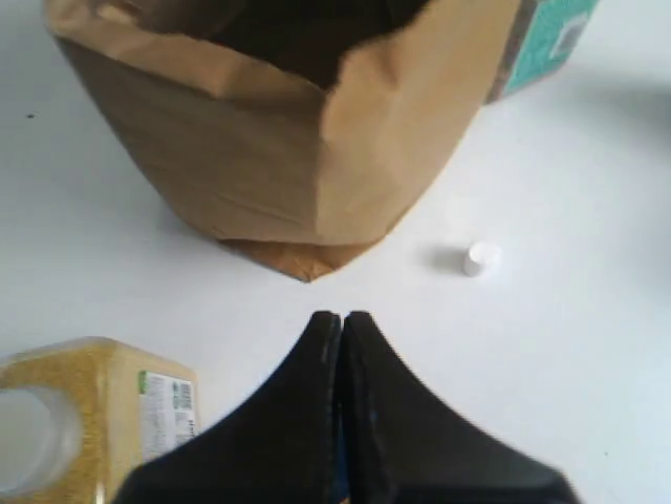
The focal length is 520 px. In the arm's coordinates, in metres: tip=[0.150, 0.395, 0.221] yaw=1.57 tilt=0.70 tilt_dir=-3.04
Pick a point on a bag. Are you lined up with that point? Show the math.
Bag: at (261, 156)
Going straight down, the gripper lands at: (359, 401)
Gap right in the picture ≈ -0.033 m
Gap up in the picture ≈ 0.081 m
Picture right, in the arm's axes = (cos(yaw), sin(yaw)) = (cos(1.57), sin(1.57)) = (0.001, 1.000)
Picture up, in the arm's axes = (-sin(yaw), cos(yaw)) = (-1.000, 0.001)
Move = gap right × picture right + gap up × picture up = -0.033 × (0.001, 1.000) + 0.081 × (-1.000, 0.001) = (-0.081, -0.033) m
Target = tip + move = (0.150, 0.395) + (-0.081, -0.033) = (0.069, 0.362) m
Length of the move = √((-0.081)² + (-0.033)²) = 0.087 m
Lined up (within 0.02 m)? 0.087 ≥ 0.02, so no
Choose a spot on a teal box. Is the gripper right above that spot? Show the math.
Teal box: at (544, 37)
Going straight down, the gripper lands at: (359, 401)
Gap right in the picture ≈ 0.128 m
Gap up in the picture ≈ 0.235 m
Picture right, in the arm's axes = (cos(yaw), sin(yaw)) = (cos(1.57), sin(1.57)) = (0.001, 1.000)
Picture up, in the arm's axes = (-sin(yaw), cos(yaw)) = (-1.000, 0.001)
Move = gap right × picture right + gap up × picture up = 0.128 × (0.001, 1.000) + 0.235 × (-1.000, 0.001) = (-0.235, 0.128) m
Target = tip + move = (0.150, 0.395) + (-0.235, 0.128) = (-0.085, 0.523) m
Length of the move = √((-0.235)² + 0.128²) = 0.268 m
Lined up (within 0.02 m)? 0.268 ≥ 0.02, so no
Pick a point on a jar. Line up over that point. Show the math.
Jar: at (83, 408)
Going straight down, the gripper lands at: (359, 401)
Gap right in the picture ≈ -0.109 m
Gap up in the picture ≈ -0.007 m
Picture right, in the arm's axes = (cos(yaw), sin(yaw)) = (cos(1.57), sin(1.57)) = (0.001, 1.000)
Picture up, in the arm's axes = (-sin(yaw), cos(yaw)) = (-1.000, 0.001)
Move = gap right × picture right + gap up × picture up = -0.109 × (0.001, 1.000) + (-0.007) × (-1.000, 0.001) = (0.007, -0.109) m
Target = tip + move = (0.150, 0.395) + (0.007, -0.109) = (0.157, 0.286) m
Length of the move = √(0.007² + (-0.109)²) = 0.109 m
Lined up before moving (within 0.02 m)? 0.109 ≥ 0.02, so no
